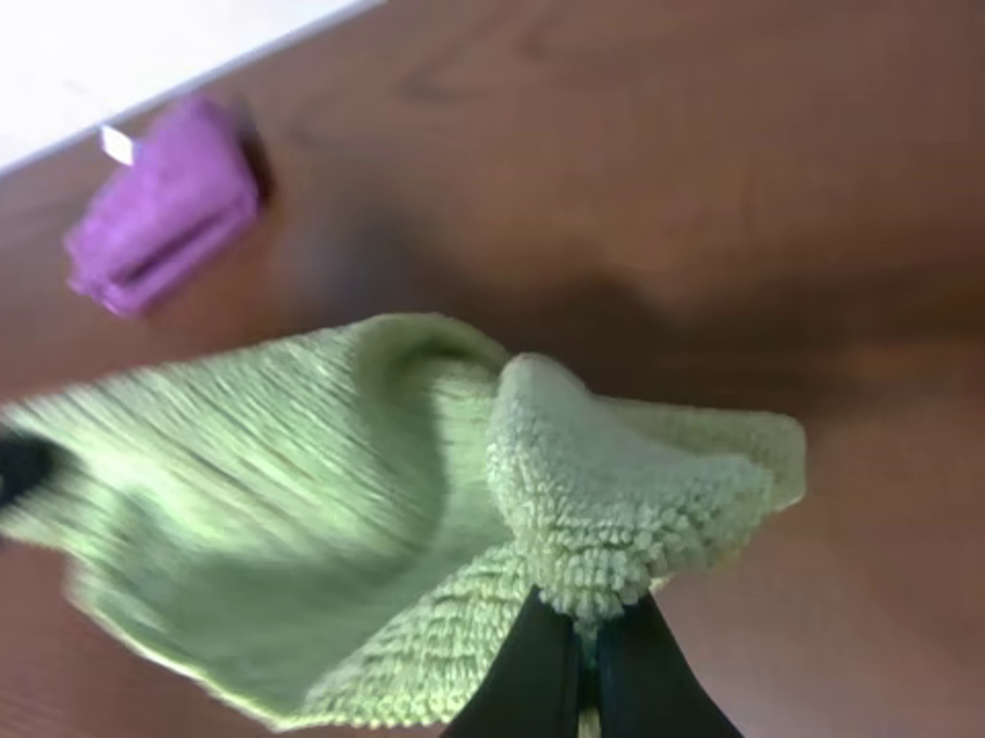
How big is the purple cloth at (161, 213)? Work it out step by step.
Real size ≈ 15.5 cm
Edge pixels: (83, 292), (237, 139)
Size in the image = sqrt((237 - 83)^2 + (292 - 139)^2) = 217 px
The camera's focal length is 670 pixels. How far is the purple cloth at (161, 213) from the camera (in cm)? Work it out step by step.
Distance = focal length * real size / size in the image = 670 * 15.5 / 217 = 47.9 cm
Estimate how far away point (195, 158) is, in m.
0.472
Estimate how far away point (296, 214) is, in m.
0.461
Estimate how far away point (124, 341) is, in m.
0.512
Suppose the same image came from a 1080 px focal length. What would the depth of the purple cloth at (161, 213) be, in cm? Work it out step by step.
Distance = focal length * real size / size in the image = 1080 * 15.5 / 217 = 77.1 cm
